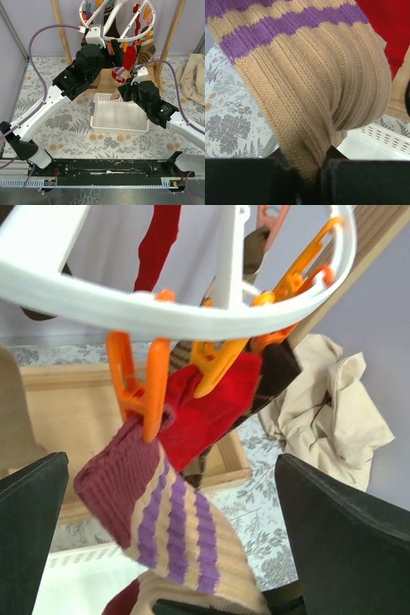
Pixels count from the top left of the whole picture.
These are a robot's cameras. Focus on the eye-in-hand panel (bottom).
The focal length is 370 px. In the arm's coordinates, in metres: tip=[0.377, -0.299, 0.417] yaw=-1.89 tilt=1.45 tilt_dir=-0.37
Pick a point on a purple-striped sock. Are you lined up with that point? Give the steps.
Purple-striped sock: pixel (155, 504)
Where the gripper would land, going straight down: (133, 506)
Offset right in the image ≈ 0.016 m
Offset up in the image ≈ 0.006 m
Image right, in the arm's axes = (cos(yaw), sin(yaw)) = (cos(-1.89), sin(-1.89)) = (-0.314, -0.949)
Image up, in the arm's axes = (-sin(yaw), cos(yaw)) = (0.949, -0.314)
Move = offset right * image right + offset up * image up = 0.016 * (-0.314, -0.949) + 0.006 * (0.949, -0.314) = (0.001, -0.017) m
Target = tip + move = (0.377, -0.299) + (0.001, -0.017) = (0.378, -0.316) m
Length of the move = sqrt(0.001^2 + (-0.017)^2) = 0.017 m
Lined up (within 0.02 m)? 0.017 < 0.02, so yes
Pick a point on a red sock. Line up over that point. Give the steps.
Red sock: pixel (208, 411)
Where the gripper would land, going straight down: (133, 506)
Offset right in the image ≈ 0.049 m
Offset up in the image ≈ 0.073 m
Image right, in the arm's axes = (cos(yaw), sin(yaw)) = (cos(-1.89), sin(-1.89)) = (-0.314, -0.949)
Image up, in the arm's axes = (-sin(yaw), cos(yaw)) = (0.949, -0.314)
Move = offset right * image right + offset up * image up = 0.049 * (-0.314, -0.949) + 0.073 * (0.949, -0.314) = (0.054, -0.069) m
Target = tip + move = (0.377, -0.299) + (0.054, -0.069) = (0.431, -0.368) m
Length of the move = sqrt(0.054^2 + (-0.069)^2) = 0.088 m
Lined up before the move (within 0.02 m)? 0.088 >= 0.02, so no
